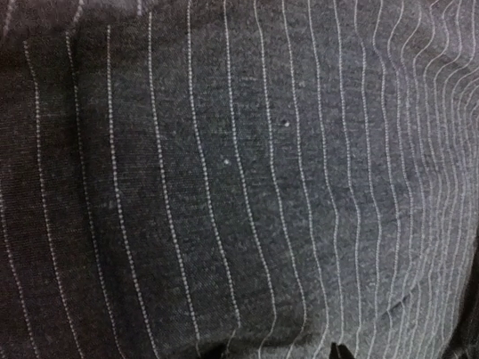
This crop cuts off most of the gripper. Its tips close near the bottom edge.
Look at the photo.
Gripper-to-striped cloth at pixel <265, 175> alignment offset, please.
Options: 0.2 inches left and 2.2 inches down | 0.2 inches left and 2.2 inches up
0.2 inches left and 2.2 inches up
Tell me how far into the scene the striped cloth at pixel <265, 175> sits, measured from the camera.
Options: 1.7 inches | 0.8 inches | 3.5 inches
3.5 inches
